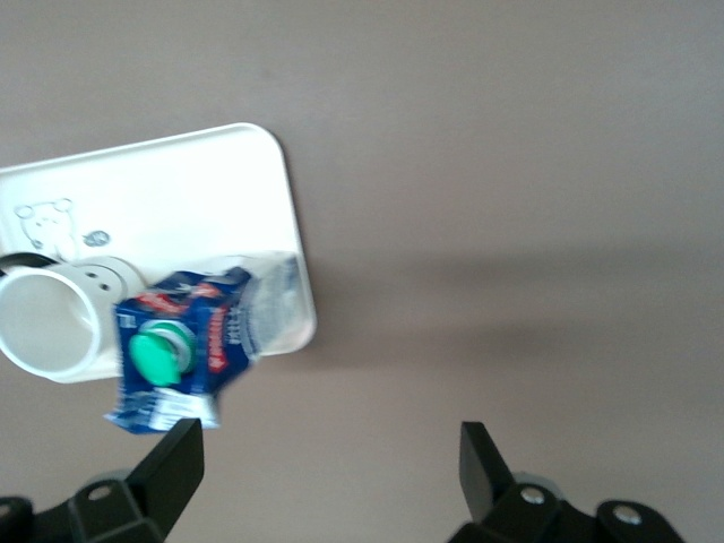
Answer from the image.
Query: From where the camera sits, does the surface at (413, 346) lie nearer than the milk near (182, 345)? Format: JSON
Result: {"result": false}
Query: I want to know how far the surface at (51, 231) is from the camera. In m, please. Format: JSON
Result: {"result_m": 0.437}
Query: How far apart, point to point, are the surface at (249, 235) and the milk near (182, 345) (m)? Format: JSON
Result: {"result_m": 0.196}
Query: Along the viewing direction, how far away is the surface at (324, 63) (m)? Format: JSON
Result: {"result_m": 0.386}
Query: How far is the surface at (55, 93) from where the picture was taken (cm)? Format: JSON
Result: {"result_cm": 40.8}
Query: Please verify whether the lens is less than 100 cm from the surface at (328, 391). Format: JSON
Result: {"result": true}
